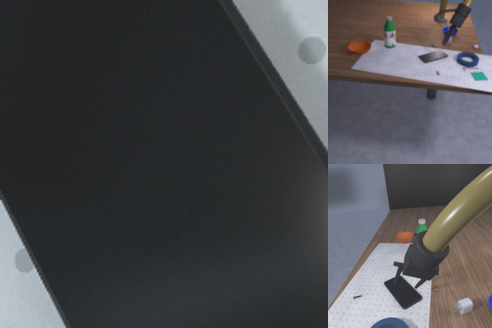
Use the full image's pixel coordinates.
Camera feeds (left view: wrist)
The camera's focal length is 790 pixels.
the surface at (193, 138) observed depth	0.175 meters.
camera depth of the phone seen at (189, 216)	0.175 meters.
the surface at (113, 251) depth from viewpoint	0.180 meters.
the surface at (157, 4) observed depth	0.180 meters.
